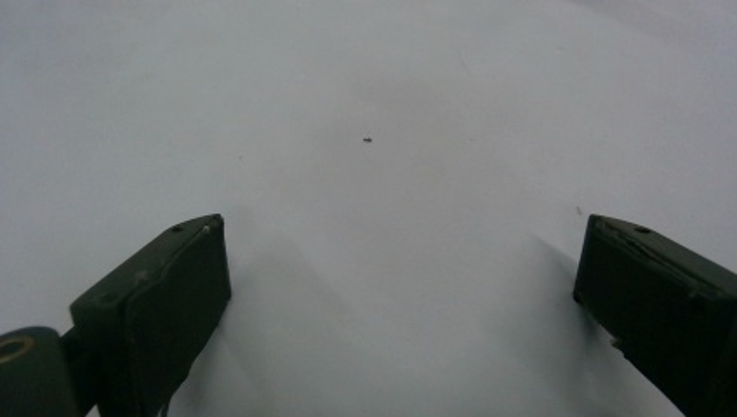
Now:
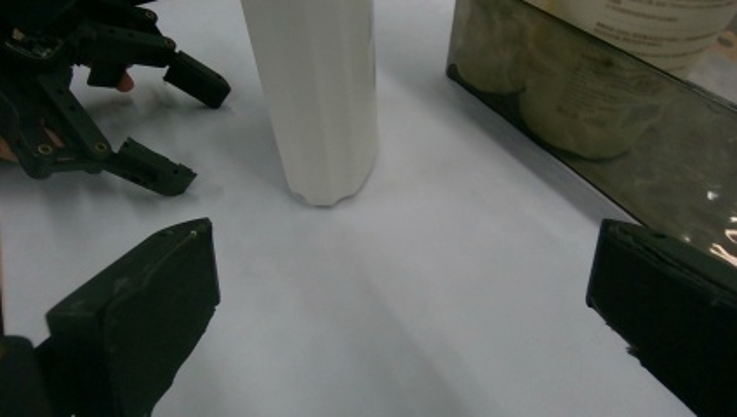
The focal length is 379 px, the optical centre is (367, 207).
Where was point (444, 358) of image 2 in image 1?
[188, 43]
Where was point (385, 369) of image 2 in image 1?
[115, 65]
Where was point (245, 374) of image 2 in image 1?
out of view
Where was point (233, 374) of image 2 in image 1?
out of view
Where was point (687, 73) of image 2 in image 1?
out of view
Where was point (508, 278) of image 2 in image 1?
out of view
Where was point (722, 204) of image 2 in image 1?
out of view
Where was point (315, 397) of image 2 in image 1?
[22, 105]
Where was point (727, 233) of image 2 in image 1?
out of view
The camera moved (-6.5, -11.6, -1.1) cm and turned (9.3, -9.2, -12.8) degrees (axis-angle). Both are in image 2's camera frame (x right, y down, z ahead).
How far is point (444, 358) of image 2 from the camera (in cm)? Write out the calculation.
Match in image 1: (188, 43)
Lens distortion: small
Without the rotation = (188, 43) rotated by (-9.3, 9.2, 12.8) degrees = (294, 93)
Parallax in y = 93 − 358 = -265 px
Pixels from centre = 93 − 207 = -114 px
Depth = (focal length × move down − pixels from centre × move ahead) ÷ parallax = (379 × (-11.6) − (-114) × (-1.1)) ÷ (-265) = (-4396.4 − 125.4) ÷ (-265) = -4521.8 ÷ (-265) = 17.1 cm
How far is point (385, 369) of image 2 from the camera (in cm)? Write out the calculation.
Match in image 1: (115, 65)
Lens distortion: small
Without the rotation = (115, 65) rotated by (-9.3, 9.2, 12.8) degrees = (230, 101)
Parallax in y = 101 − 369 = -268 px
Pixels from centre = 101 − 207 = -106 px
Depth = (focal length × move down − pixels from centre × move ahead) ÷ parallax = (379 × (-11.6) − (-106) × (-1.1)) ÷ (-268) = (-4396.4 − 116.6) ÷ (-268) = -4513 ÷ (-268) = 16.8 cm
